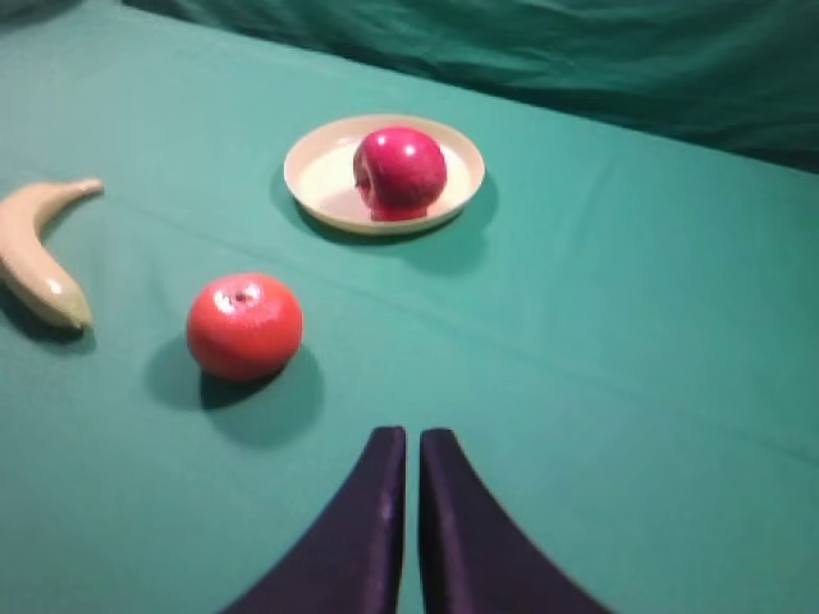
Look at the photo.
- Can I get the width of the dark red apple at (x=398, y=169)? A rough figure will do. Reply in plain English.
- Measured across, the dark red apple at (x=398, y=169) comes to 0.07 metres.
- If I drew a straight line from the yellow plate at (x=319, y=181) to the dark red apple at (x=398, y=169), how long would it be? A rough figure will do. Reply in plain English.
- distance from the yellow plate at (x=319, y=181) to the dark red apple at (x=398, y=169) is roughly 0.10 metres
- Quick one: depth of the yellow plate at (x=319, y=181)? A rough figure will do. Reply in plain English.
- The camera is separated from the yellow plate at (x=319, y=181) by 0.53 metres.
